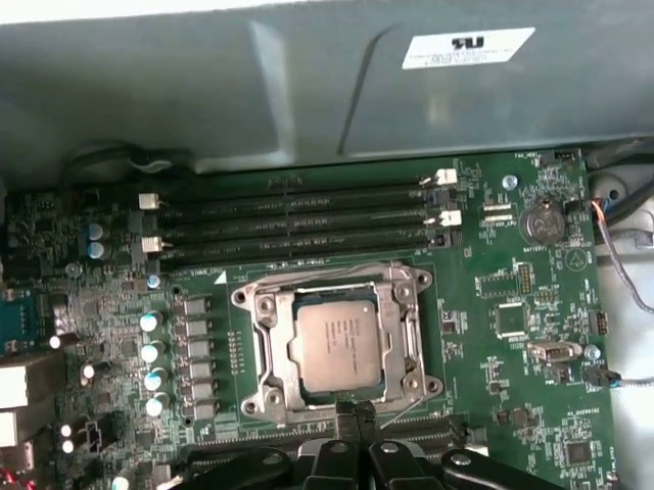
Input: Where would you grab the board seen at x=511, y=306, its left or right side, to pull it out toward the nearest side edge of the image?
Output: right
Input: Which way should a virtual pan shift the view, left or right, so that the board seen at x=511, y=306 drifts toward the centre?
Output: right
